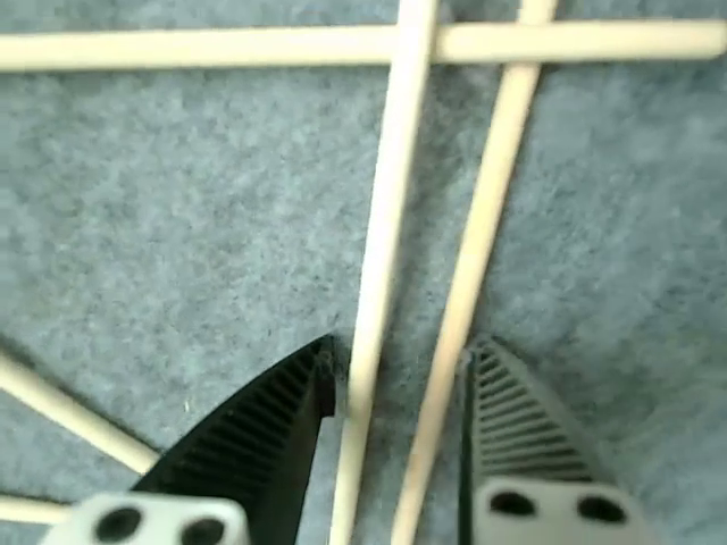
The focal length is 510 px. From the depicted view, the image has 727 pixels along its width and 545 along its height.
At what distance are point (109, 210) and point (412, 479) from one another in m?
0.10

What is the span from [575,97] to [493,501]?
72 millimetres

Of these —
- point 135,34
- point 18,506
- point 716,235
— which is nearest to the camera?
point 135,34

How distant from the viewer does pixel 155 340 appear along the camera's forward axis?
118 mm

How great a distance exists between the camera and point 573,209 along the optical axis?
104mm

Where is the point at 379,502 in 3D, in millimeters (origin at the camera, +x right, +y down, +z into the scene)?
(5, 64, 144)

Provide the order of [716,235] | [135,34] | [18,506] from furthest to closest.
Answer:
[18,506]
[716,235]
[135,34]

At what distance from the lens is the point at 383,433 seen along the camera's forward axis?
0.13 meters

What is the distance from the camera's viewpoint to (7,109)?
9.6 cm

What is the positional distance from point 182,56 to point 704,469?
161mm

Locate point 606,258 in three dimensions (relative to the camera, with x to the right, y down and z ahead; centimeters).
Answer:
(5.2, -0.3, 10.9)

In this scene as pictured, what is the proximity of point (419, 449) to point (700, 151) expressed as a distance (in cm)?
9.0

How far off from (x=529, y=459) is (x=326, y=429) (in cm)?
6.0

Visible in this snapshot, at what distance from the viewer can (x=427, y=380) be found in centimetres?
12.5

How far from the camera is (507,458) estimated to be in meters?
0.09

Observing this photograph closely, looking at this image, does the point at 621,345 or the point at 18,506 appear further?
the point at 18,506

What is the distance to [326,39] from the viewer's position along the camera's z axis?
8.5 cm

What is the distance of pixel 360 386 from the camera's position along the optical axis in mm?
117

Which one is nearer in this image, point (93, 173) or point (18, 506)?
point (93, 173)

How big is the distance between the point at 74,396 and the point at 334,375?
0.07m

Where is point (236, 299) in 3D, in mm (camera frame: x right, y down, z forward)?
(-28, 6, 114)

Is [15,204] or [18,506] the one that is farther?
[18,506]

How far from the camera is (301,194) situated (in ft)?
0.34
